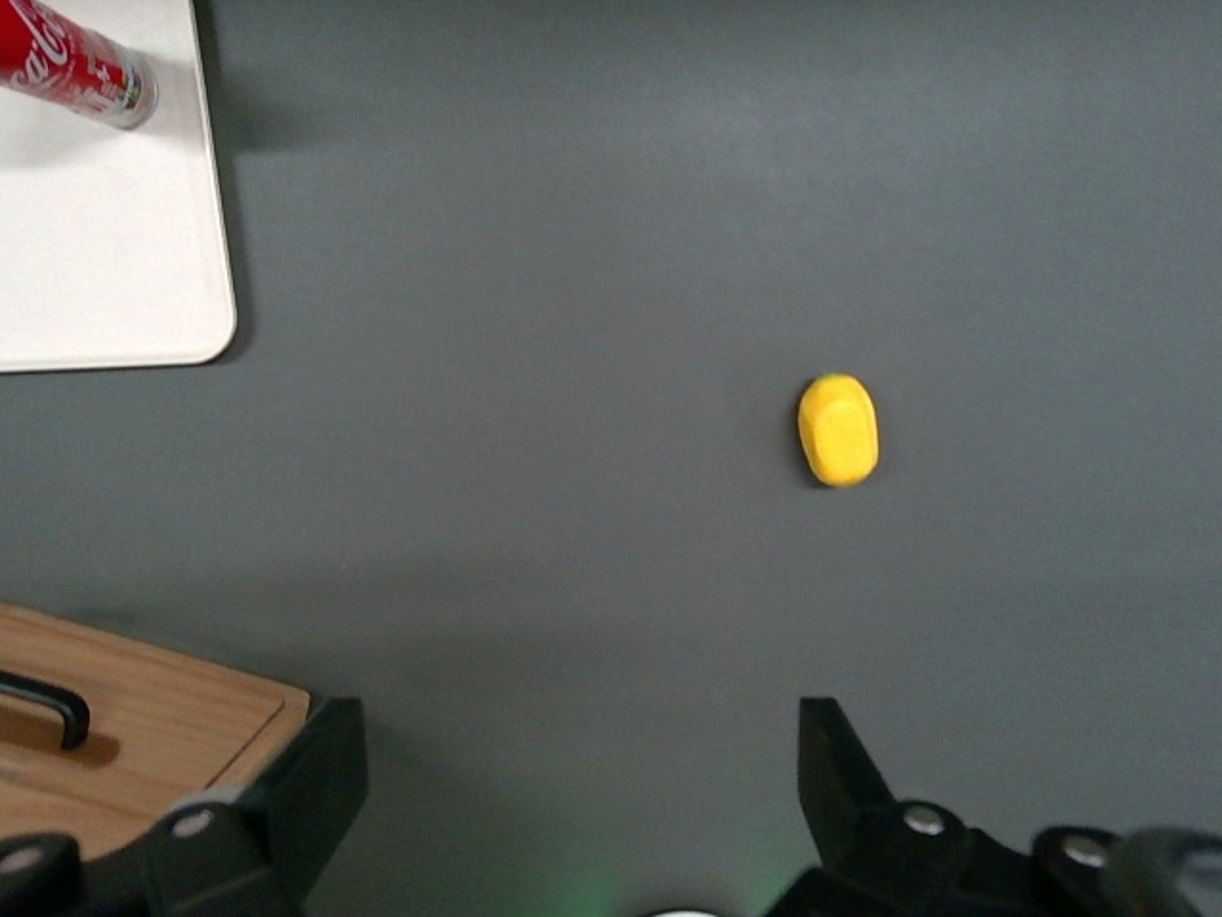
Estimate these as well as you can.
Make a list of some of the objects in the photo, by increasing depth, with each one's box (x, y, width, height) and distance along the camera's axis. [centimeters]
red soda can: [0, 0, 157, 128], 39.4 cm
wooden board: [0, 604, 309, 235], 48.0 cm
yellow oval object: [798, 374, 80, 113], 50.1 cm
white tray: [0, 0, 235, 373], 51.4 cm

